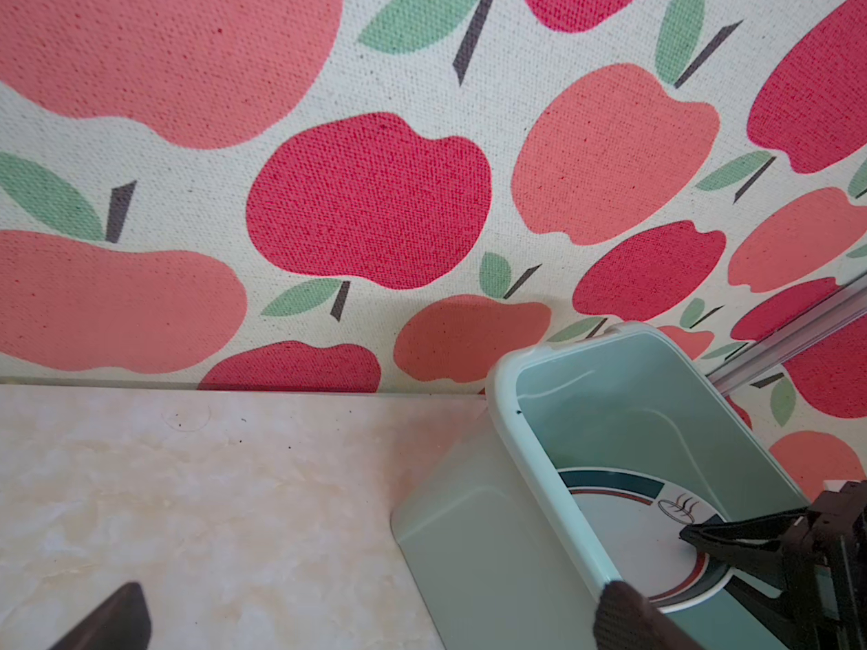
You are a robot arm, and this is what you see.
**Question:** How close are the fingertips to the lettered plate located at <639, 510>, distance-wise? Measure in millimetres.
**Answer:** 336 millimetres

